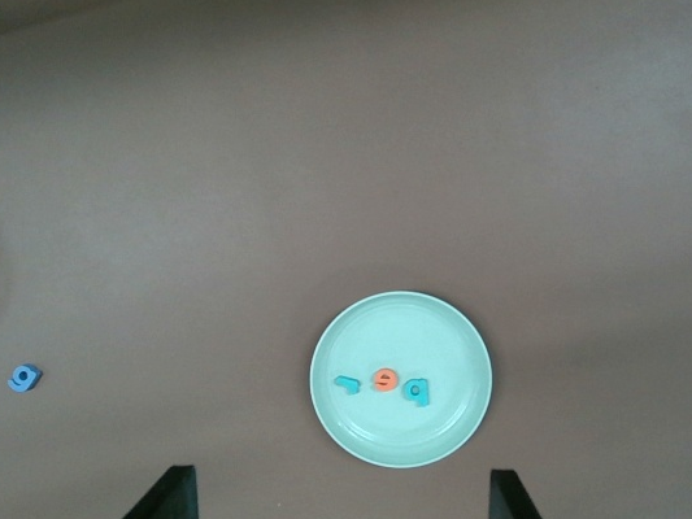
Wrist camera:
**Question:** how far do the fingers have to go forward to get to the blue plate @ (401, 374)
I need it in inches. No need to be exact. Just the number.
**Answer:** 16

**Question:** gripper has to go right for the blue plate? (Y/N)
**Answer:** Y

